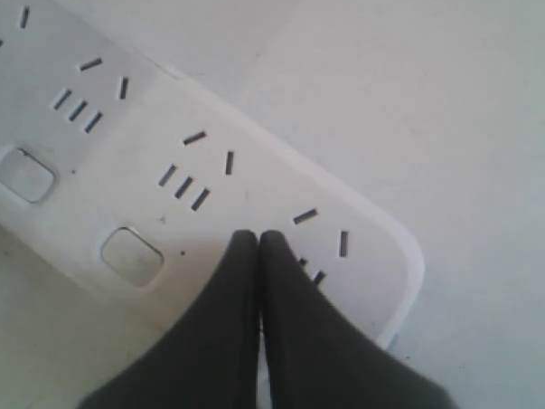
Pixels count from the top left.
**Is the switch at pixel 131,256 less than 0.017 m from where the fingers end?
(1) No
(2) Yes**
(1)

